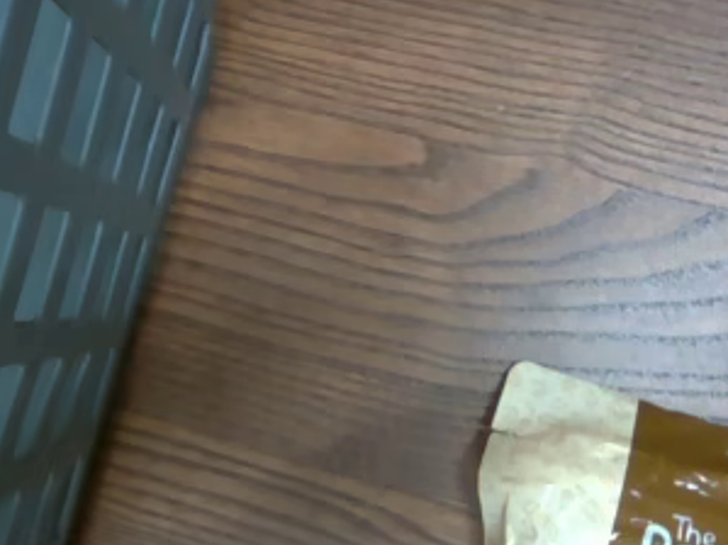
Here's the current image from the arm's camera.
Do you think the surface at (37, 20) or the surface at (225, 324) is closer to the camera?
The surface at (37, 20)
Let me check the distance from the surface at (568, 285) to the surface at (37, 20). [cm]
18.8 cm
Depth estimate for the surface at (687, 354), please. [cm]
26.9 cm
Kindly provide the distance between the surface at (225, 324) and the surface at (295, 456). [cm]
5.4 cm
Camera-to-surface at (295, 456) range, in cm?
27.9 cm
